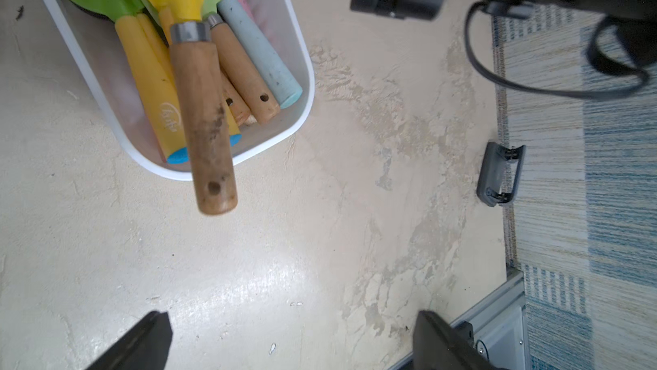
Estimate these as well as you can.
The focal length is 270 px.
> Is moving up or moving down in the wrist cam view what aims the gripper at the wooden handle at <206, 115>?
up
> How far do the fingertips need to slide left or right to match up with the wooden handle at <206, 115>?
left 41 mm
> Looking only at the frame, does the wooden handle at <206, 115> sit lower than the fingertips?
no
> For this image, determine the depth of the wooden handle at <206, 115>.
approx. 129 mm
